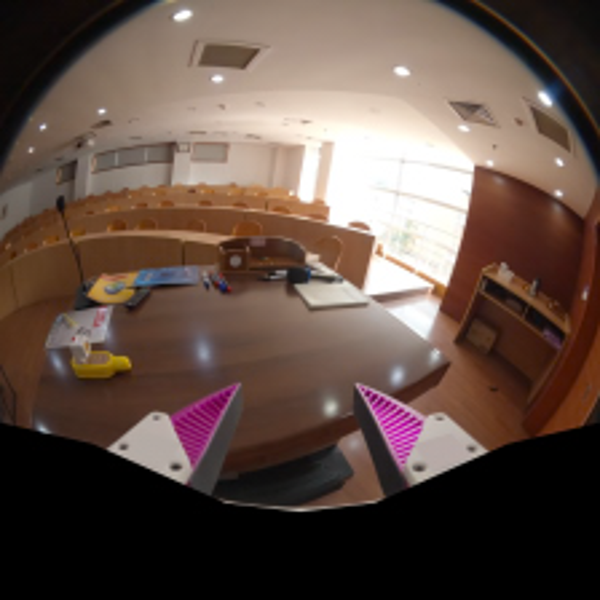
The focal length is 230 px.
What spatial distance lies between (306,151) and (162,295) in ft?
22.519

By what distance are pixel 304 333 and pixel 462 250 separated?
3504 mm

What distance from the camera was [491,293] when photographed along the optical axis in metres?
2.261

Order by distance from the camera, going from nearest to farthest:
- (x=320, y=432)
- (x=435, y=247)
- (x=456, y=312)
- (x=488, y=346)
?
(x=320, y=432) < (x=488, y=346) < (x=456, y=312) < (x=435, y=247)

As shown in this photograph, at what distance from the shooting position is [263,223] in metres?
3.100

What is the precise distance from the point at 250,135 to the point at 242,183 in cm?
205.8

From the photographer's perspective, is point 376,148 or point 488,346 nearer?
point 488,346

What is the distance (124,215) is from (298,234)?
2948 mm

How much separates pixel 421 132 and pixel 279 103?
195.3cm

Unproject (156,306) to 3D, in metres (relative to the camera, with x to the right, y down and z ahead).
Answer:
(-0.481, 0.026, 0.679)

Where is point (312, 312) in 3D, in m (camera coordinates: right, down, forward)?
(0.040, 0.044, 0.801)

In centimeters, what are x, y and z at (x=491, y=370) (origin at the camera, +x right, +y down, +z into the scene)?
(245.6, 92.6, 211.8)

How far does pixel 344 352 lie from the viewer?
0.630 m

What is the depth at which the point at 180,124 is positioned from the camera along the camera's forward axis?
10.142 feet

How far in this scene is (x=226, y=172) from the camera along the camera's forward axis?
6.295 metres

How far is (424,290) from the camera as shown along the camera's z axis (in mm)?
4050

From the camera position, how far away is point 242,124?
359.2cm

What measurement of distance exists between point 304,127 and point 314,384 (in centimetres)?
470.3

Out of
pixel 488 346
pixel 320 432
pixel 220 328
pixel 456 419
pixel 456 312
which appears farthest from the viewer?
pixel 456 312

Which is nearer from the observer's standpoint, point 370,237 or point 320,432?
point 320,432

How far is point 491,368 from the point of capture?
2.165m

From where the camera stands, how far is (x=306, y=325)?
72.5cm
